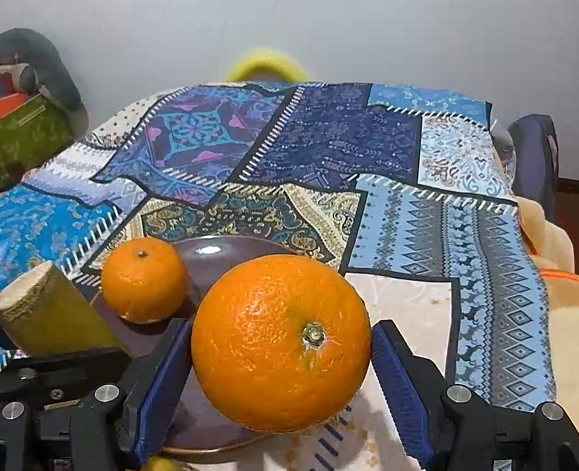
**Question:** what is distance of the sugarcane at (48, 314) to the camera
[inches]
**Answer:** That's 4.5 in.

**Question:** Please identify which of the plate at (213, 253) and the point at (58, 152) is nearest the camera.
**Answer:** The plate at (213, 253) is in front.

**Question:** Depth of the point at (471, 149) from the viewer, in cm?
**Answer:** Somewhere near 37.4 cm.

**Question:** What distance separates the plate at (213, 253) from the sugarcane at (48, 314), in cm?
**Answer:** Straight line: 18.2 cm.

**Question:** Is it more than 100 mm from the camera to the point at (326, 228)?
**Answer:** Yep

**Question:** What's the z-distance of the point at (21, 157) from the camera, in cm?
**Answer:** About 109.2 cm from the camera.

